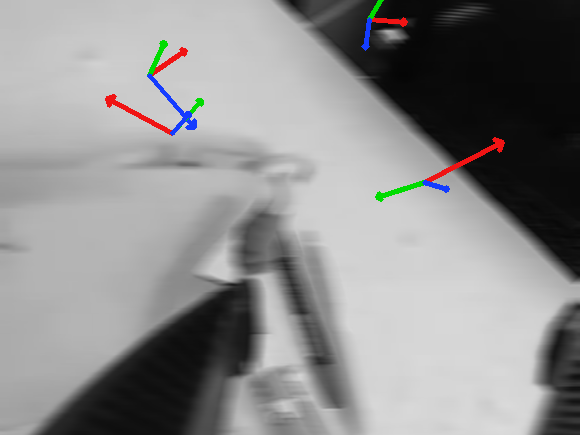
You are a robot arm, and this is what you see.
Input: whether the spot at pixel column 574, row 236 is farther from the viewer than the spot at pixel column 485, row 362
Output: Yes
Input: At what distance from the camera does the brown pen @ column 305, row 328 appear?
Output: Approx. 38.6 centimetres
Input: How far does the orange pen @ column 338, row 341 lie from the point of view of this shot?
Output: Approx. 38.5 centimetres
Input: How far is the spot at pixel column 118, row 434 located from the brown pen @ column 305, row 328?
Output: Approx. 30.6 centimetres
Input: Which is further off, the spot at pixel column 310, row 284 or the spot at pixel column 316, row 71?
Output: The spot at pixel column 316, row 71
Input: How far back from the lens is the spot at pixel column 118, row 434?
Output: Approx. 8.6 centimetres
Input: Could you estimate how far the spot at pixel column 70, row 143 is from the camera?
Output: Approx. 40.9 centimetres
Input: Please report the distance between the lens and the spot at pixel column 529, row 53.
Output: Approx. 54.9 centimetres
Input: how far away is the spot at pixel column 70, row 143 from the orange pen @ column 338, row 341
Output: Approx. 22.6 centimetres
